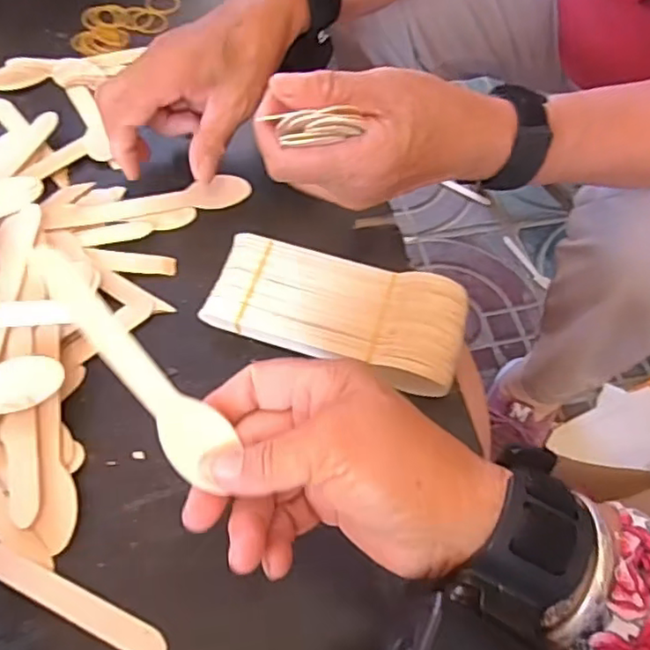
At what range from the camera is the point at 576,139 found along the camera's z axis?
14.56 inches

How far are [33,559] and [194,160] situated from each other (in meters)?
0.257

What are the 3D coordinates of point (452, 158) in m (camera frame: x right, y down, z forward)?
(0.070, -0.092, 0.343)

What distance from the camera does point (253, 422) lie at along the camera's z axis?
282 millimetres

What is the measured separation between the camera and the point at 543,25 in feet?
2.315

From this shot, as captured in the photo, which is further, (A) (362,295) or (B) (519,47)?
(B) (519,47)

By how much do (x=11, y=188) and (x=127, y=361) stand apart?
21.8 centimetres

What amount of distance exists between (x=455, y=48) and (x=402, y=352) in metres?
0.437

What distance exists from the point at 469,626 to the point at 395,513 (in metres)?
0.046

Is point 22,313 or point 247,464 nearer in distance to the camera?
point 247,464

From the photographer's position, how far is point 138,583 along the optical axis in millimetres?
315

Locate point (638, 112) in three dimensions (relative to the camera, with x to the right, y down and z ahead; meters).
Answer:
(0.190, -0.129, 0.376)

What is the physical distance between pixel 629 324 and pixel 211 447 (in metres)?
0.393

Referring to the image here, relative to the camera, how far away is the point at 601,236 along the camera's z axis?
1.579ft

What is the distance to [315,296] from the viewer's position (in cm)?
39.9

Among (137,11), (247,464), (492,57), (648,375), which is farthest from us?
(648,375)

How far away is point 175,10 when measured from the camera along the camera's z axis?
0.574 m

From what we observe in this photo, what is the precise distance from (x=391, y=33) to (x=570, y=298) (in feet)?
1.024

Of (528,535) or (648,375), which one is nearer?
(528,535)

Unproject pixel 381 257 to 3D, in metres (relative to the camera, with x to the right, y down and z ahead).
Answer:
(0.041, -0.049, 0.450)

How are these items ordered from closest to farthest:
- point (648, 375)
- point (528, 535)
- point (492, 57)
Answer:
1. point (528, 535)
2. point (492, 57)
3. point (648, 375)

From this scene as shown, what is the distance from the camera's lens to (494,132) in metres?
0.347

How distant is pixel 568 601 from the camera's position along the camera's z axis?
0.759 ft
